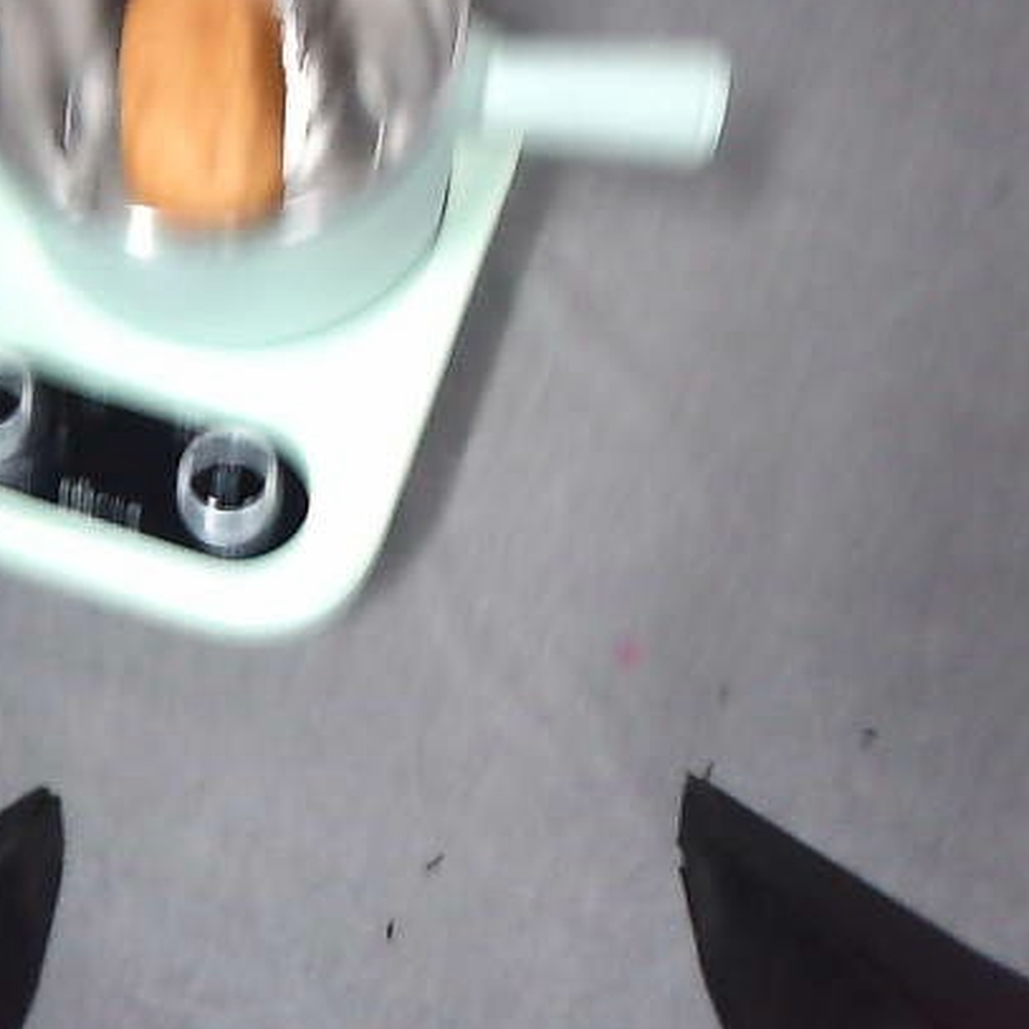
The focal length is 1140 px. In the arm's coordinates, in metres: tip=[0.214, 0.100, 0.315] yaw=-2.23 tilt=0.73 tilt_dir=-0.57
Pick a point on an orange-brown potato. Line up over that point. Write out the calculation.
Orange-brown potato: at (200, 87)
Where the gripper would land: (426, 931)
Error right in the picture: about -0.063 m
Error up in the picture: about 0.230 m
Picture right, in the arm's axes = (cos(yaw), sin(yaw)) = (cos(-2.23), sin(-2.23)) = (-0.612, -0.790)
Picture up, in the arm's axes = (-sin(yaw), cos(yaw)) = (0.790, -0.612)
Move = error right * picture right + error up * picture up = -0.063 * (-0.612, -0.790) + 0.230 * (0.790, -0.612) = (0.220, -0.091) m
New position = tip + move = (0.214, 0.100) + (0.220, -0.091) = (0.434, 0.009) m
Length of the move = sqrt(0.220^2 + (-0.091)^2) = 0.238 m
Already lined up (within 0.02 m)? 0.238 >= 0.02, so no
